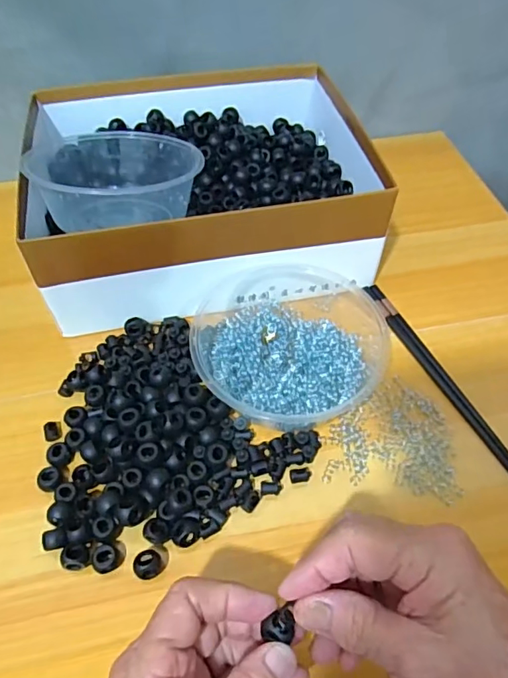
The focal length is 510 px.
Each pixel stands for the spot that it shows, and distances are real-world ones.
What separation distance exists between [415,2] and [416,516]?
0.515 meters

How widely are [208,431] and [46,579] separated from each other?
142 mm

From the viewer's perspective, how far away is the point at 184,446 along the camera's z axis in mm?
365

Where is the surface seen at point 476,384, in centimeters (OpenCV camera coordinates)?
(18.1, 3.7, 41.4)

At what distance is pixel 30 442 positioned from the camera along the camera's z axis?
0.384 metres

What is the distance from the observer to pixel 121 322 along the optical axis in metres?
0.440

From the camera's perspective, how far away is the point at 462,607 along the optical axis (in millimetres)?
218

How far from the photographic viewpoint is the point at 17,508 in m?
0.359

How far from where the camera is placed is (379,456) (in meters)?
0.376

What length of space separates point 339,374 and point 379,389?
1.72 inches

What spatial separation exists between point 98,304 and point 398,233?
1.027ft

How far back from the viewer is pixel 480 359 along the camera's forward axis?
43.1 centimetres

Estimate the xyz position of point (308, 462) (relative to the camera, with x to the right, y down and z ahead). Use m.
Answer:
(0.040, 0.090, 0.372)

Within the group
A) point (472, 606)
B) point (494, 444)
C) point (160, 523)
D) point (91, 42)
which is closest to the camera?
point (472, 606)

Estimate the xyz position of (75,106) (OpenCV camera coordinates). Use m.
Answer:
(-0.179, -0.234, 0.512)

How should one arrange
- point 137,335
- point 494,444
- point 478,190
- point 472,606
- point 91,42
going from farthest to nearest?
1. point 478,190
2. point 91,42
3. point 137,335
4. point 494,444
5. point 472,606

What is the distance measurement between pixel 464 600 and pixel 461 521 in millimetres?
142

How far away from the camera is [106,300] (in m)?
0.431

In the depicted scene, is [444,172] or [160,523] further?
[444,172]

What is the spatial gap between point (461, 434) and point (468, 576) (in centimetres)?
17.8

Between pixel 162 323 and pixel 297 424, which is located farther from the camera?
pixel 162 323

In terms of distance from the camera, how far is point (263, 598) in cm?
26.7

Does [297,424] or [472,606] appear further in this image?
[297,424]
